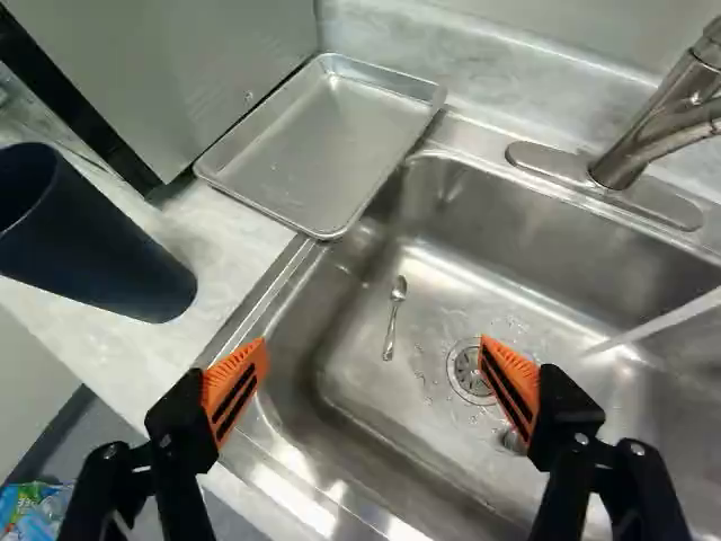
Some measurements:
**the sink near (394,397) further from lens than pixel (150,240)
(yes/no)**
yes

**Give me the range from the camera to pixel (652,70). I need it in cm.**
31.4cm

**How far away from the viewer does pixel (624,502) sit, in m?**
0.095m

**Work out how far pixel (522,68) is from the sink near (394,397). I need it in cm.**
52.9cm

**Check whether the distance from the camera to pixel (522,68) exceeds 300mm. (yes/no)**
yes

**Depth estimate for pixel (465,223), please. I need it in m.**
0.461m

